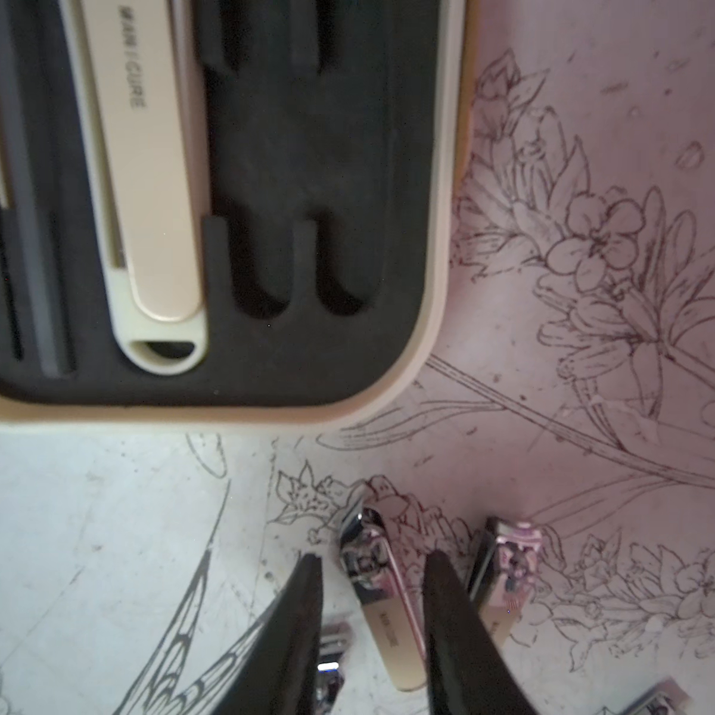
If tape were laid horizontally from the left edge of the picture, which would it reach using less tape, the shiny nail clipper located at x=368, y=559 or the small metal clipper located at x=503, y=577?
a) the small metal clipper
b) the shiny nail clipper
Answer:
b) the shiny nail clipper
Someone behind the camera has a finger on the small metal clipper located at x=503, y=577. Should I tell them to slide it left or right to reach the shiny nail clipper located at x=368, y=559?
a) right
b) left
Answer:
b) left
